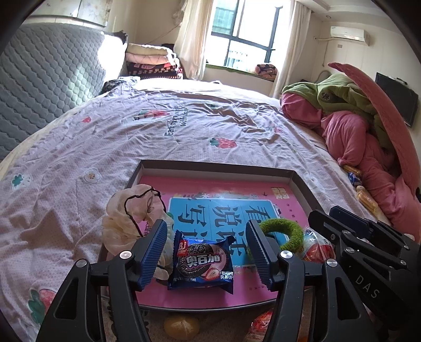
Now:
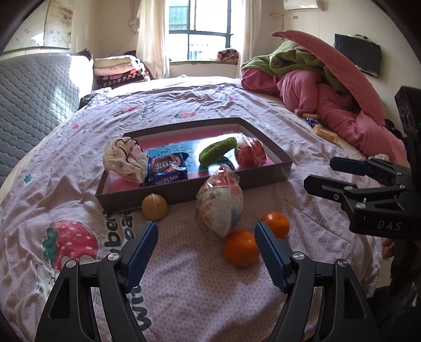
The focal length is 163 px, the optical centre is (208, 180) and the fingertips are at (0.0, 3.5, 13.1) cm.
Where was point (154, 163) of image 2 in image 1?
[184, 252]
